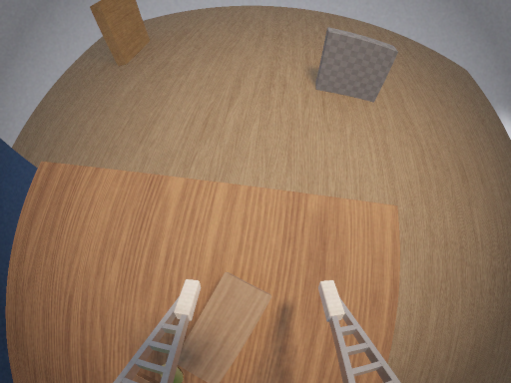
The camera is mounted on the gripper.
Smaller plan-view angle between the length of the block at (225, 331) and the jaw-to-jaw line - 63 deg
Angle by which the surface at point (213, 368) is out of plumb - 90 deg
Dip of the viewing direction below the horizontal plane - 66 deg
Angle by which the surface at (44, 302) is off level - 0 deg
